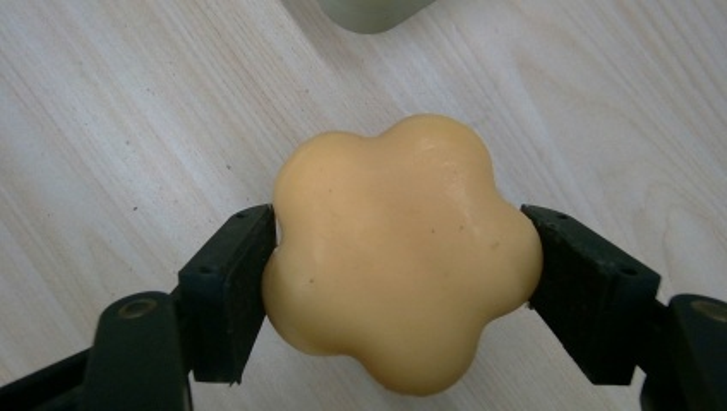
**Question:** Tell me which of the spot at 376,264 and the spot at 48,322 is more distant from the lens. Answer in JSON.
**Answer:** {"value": "spot at 48,322"}

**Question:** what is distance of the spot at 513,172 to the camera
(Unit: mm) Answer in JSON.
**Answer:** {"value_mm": 152}

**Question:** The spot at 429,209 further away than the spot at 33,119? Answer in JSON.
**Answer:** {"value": false}

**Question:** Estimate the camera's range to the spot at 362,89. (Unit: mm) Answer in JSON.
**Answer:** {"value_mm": 148}

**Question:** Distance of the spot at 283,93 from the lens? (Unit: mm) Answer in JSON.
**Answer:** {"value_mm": 145}

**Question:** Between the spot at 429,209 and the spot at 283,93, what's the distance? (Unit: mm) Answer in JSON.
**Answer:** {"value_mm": 94}

